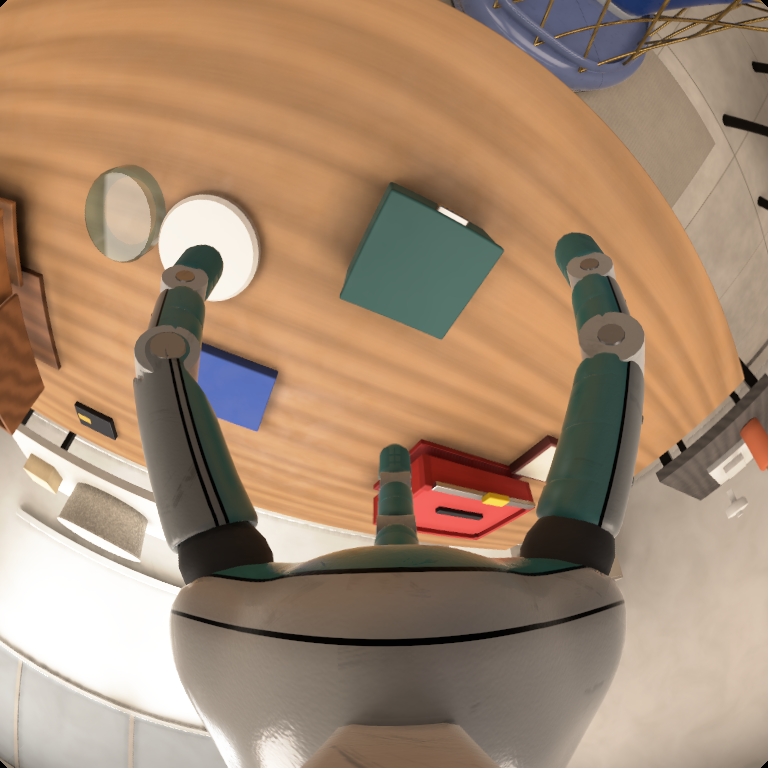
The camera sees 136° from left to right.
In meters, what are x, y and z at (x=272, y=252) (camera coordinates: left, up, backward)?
(0.100, 0.118, -0.262)

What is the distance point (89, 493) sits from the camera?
0.816 m

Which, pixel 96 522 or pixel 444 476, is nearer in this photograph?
pixel 444 476

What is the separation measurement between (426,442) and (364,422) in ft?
0.304

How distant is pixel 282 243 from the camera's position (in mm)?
257

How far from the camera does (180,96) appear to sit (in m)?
0.152

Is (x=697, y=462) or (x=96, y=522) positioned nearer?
(x=697, y=462)

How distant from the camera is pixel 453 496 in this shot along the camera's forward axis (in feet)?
1.419

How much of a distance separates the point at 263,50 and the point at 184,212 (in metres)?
0.153

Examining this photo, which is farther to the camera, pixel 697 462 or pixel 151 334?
pixel 697 462

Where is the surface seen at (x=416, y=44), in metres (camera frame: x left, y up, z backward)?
(-0.024, 0.247, -0.142)

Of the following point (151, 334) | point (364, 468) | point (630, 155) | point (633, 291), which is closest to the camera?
point (151, 334)

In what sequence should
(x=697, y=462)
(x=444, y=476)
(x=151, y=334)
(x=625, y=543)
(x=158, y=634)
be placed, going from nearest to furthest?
(x=151, y=334), (x=444, y=476), (x=697, y=462), (x=158, y=634), (x=625, y=543)

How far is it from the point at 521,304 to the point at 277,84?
0.974 feet

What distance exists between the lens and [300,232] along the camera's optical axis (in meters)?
0.251

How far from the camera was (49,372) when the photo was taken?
351mm

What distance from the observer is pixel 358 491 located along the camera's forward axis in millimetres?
552

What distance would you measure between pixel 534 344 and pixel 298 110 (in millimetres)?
323

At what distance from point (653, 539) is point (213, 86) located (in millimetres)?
3037

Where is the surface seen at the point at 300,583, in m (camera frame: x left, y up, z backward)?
(0.009, -0.022, -0.030)

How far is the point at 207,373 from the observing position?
340 millimetres

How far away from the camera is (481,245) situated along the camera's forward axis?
0.208 m

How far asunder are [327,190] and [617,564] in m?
2.700
